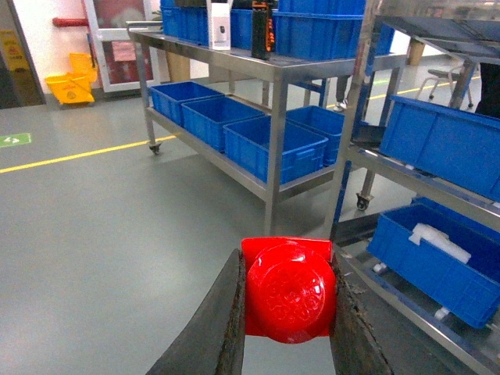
Estimate the distance from the camera to the steel shelf. I need it in millimeters. Digits only.
=> 964
Tell me how wide the red block is. I need it in millimeters. Digits only.
=> 24
Measure the straight-line distance from the steel shelf to the red block. I need it in millimeters. Digits only.
=> 960
